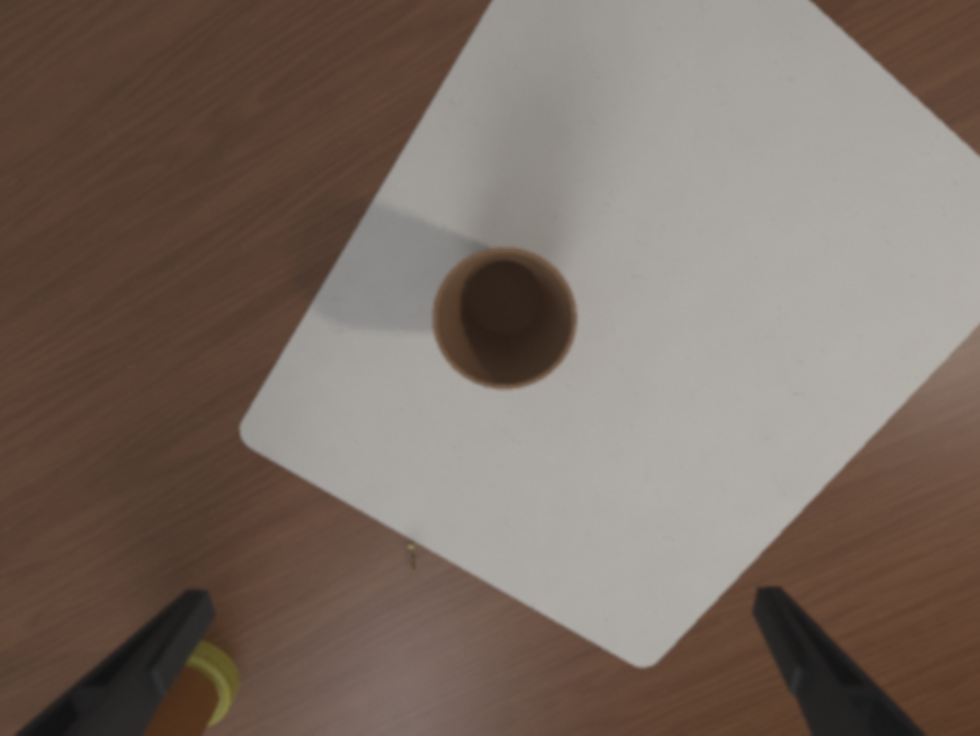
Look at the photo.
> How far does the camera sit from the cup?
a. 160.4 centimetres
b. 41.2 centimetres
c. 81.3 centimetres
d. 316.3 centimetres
b
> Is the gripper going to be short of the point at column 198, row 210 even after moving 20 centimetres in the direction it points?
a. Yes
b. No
a
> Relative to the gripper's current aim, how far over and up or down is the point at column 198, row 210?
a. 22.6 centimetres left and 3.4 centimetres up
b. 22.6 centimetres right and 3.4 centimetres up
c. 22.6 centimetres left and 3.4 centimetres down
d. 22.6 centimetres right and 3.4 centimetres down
a
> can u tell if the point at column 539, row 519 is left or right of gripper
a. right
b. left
a
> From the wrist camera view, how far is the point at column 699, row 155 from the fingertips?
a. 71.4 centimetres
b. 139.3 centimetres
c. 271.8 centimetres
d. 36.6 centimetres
d
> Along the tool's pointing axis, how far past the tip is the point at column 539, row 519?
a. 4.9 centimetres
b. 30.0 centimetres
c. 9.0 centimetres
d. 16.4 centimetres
b
